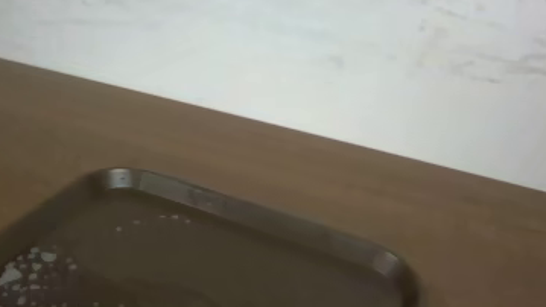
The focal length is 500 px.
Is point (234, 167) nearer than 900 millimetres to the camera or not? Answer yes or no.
yes
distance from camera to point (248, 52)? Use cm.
approximately 62.2 centimetres
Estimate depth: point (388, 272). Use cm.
approximately 40.5 centimetres
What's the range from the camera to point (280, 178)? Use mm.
approximately 522 millimetres
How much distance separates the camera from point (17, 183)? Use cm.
approximately 43.0 centimetres
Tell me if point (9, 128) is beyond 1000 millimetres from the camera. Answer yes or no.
no
